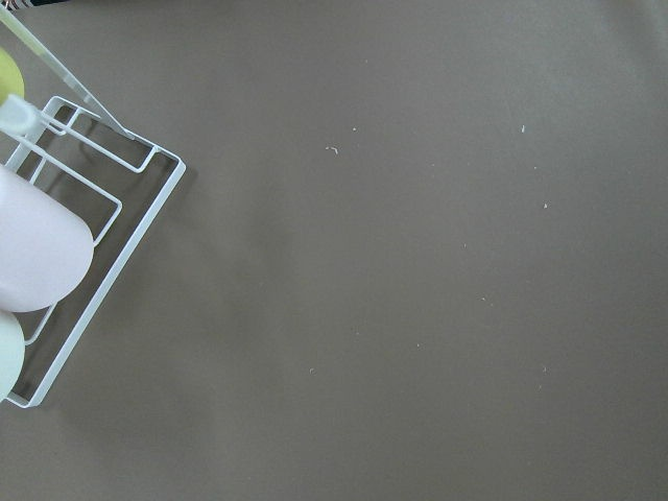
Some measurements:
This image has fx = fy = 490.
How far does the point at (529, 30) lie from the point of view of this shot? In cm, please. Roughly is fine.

45 cm.

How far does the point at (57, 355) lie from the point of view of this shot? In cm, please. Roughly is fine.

38 cm.

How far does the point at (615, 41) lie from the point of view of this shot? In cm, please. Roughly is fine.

44 cm.

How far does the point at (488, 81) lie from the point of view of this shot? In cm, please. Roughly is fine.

43 cm.

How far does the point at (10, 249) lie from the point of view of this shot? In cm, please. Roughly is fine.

26 cm.

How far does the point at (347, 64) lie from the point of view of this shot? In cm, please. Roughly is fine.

44 cm.

